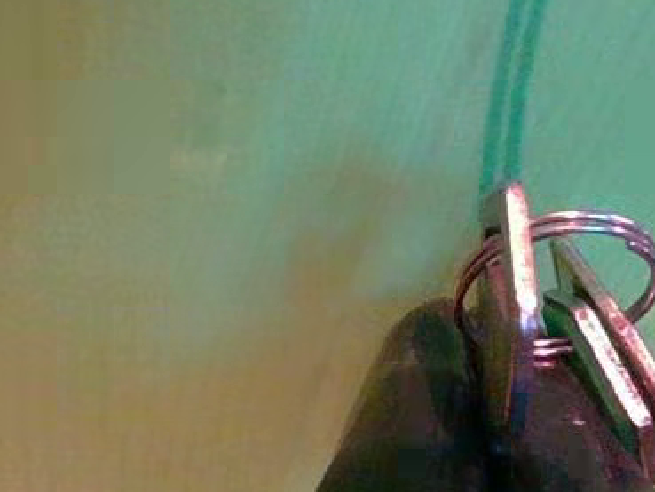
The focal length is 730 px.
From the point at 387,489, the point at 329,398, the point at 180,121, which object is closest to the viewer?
the point at 387,489

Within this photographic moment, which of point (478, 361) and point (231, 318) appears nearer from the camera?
point (478, 361)

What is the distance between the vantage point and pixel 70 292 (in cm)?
9.7

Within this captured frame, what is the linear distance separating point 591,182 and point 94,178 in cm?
6.7

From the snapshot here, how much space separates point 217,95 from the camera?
0.085 m

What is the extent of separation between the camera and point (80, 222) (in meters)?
0.091

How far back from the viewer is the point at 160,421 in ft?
0.383

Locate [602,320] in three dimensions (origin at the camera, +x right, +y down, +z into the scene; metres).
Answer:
(0.031, 0.008, 0.079)

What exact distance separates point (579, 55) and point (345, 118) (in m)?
0.031

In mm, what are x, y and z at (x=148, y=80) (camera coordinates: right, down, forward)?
(-19, -18, 82)

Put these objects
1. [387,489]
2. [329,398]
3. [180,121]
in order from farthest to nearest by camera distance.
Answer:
[329,398] → [180,121] → [387,489]

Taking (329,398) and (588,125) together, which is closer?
(588,125)

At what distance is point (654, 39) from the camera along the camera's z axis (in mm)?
91

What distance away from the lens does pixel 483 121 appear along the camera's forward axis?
93 mm

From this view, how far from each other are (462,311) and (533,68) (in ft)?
0.108

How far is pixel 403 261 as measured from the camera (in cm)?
10.5

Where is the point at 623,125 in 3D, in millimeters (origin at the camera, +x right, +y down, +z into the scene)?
(41, -17, 98)

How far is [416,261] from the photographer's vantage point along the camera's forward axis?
0.105 m

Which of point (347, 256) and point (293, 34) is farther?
point (347, 256)

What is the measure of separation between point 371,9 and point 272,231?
0.103ft

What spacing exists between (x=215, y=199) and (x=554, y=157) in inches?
1.81

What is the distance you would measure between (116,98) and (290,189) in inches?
0.91

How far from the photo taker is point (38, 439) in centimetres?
11.5
